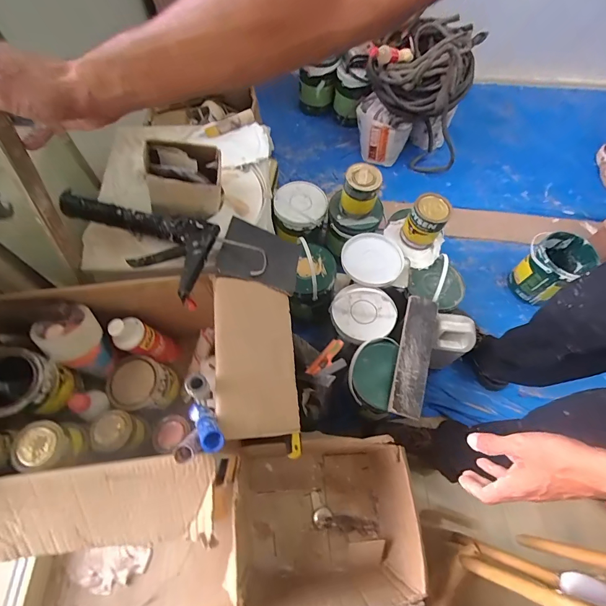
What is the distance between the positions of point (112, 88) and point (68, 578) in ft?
3.498

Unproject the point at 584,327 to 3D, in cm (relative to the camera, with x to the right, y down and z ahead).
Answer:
(51.6, 4.5, 63.6)

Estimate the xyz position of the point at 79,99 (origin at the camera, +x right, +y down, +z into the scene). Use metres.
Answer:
(-0.198, -0.180, 0.306)

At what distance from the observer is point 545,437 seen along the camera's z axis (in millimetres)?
350

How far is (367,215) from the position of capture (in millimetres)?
1087

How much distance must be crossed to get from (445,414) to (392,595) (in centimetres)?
48.9

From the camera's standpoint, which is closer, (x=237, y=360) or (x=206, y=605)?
(x=237, y=360)

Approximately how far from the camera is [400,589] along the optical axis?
693 mm

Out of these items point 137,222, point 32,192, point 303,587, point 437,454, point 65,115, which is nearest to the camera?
point 65,115

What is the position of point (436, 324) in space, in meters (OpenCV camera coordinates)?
(0.350, 0.058, 0.908)

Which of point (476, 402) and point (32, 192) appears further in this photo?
point (476, 402)

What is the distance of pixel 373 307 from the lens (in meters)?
0.944

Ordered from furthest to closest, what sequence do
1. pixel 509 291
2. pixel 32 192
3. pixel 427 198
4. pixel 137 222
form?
1. pixel 509 291
2. pixel 427 198
3. pixel 137 222
4. pixel 32 192

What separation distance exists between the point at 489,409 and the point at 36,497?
3.518ft

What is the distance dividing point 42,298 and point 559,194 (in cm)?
181.6

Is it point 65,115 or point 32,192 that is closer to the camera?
point 65,115

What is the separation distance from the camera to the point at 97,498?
19.29 inches

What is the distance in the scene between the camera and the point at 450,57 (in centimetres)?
121.0

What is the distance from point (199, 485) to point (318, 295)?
57.7 cm

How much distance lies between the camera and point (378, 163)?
5.008 feet

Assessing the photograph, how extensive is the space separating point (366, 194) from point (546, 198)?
972 mm

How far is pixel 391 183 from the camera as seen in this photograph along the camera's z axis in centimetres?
145.8

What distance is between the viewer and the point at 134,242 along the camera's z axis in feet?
2.161
